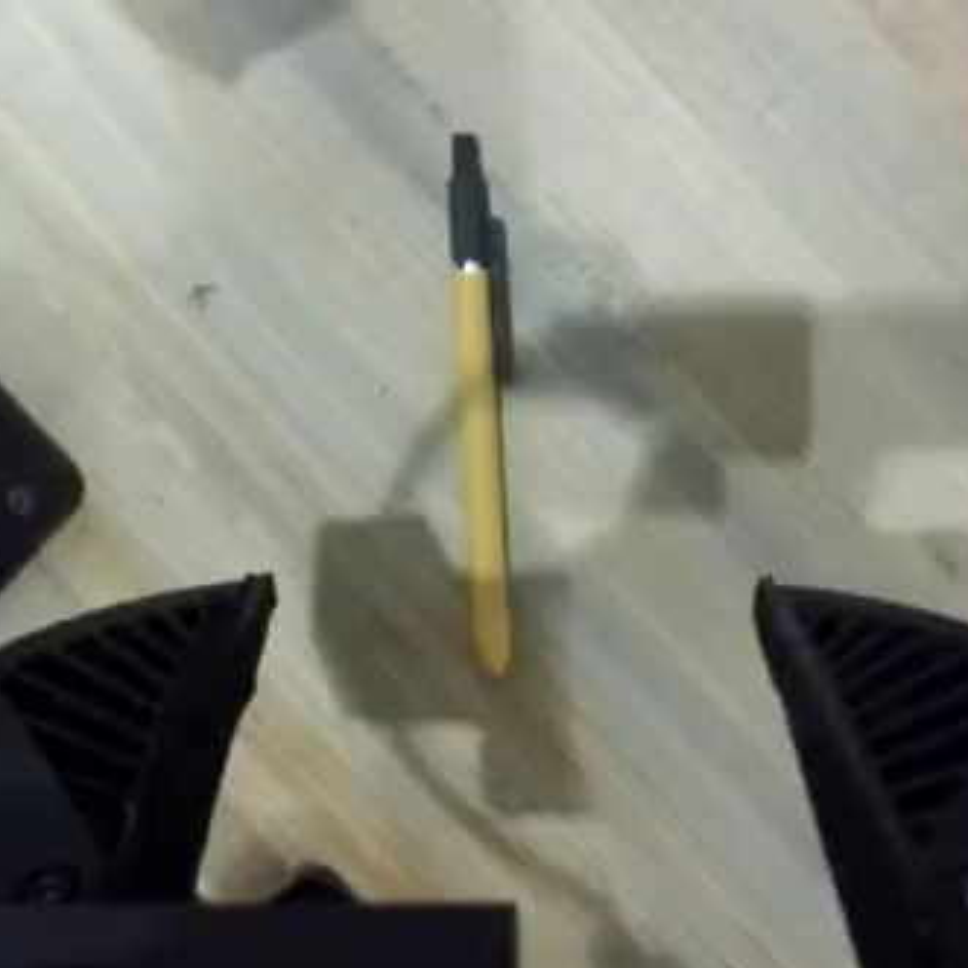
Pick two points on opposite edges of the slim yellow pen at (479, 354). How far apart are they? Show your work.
True span ≈ 14.8 cm
Endpoints: (471, 138), (493, 675)
Span in the image = √((493 − 471)² + (675 − 138)²) = 537 px
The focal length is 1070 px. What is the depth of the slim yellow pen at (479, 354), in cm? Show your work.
Depth = focal length × true span / span in the image = 1070 × 14.8 / 537 = 29.5 cm
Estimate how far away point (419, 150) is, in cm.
29.0
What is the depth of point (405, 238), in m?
0.294
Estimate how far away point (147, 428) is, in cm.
31.6
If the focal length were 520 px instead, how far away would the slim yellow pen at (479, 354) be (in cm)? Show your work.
Depth = focal length × true span / span in the image = 520 × 14.8 / 537 = 14.3 cm
